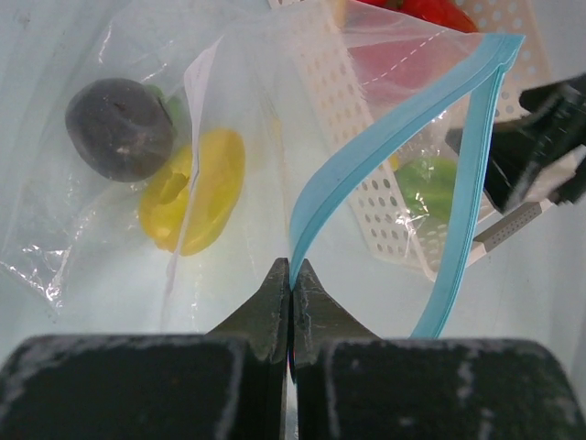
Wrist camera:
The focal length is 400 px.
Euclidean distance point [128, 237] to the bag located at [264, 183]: 11.3 cm.
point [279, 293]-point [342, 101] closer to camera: Point [279, 293].
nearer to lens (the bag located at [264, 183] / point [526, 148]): Point [526, 148].
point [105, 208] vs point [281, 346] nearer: Point [281, 346].
